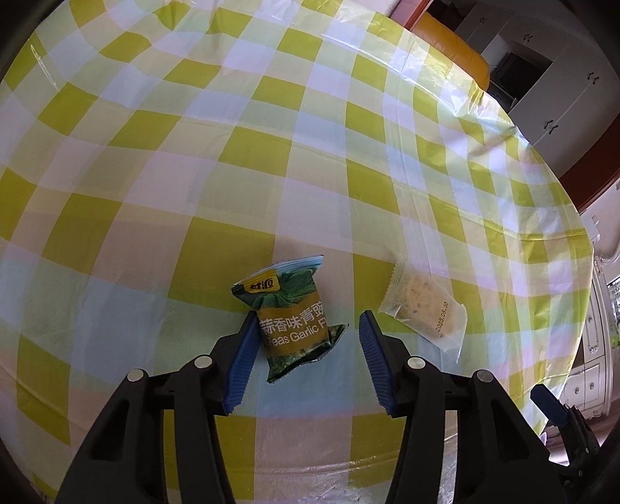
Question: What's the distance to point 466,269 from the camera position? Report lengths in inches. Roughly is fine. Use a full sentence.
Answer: The camera sees point 466,269 at a depth of 9 in.

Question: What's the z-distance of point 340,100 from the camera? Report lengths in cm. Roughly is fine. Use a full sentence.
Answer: The camera sees point 340,100 at a depth of 26 cm.

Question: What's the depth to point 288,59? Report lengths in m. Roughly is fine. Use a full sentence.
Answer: Point 288,59 appears at a camera distance of 0.24 m.

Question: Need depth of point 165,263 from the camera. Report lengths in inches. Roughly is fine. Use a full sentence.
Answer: The estimated depth of point 165,263 from the camera is 5 in.

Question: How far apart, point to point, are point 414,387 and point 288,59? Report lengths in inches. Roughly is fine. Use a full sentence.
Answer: Going straight from point 414,387 to point 288,59 covers 14 in.

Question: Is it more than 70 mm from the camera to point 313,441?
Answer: yes

